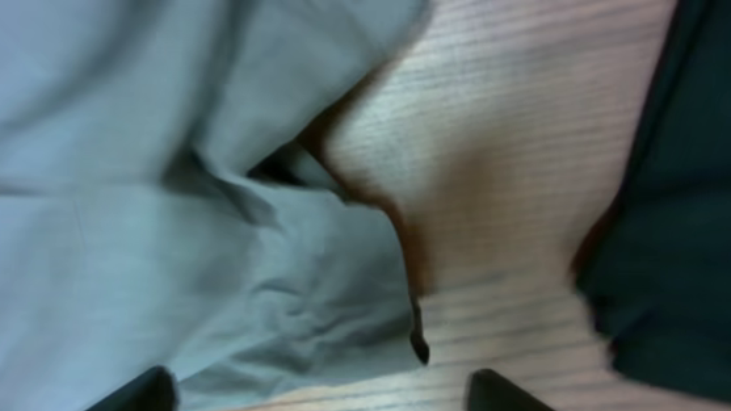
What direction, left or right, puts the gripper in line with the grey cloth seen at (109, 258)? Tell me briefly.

The grey cloth lies to the gripper's left.

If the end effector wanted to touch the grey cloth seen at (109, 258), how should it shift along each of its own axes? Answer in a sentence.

Move 0.110 m to the left, 0.032 m down and 0.123 m forward.

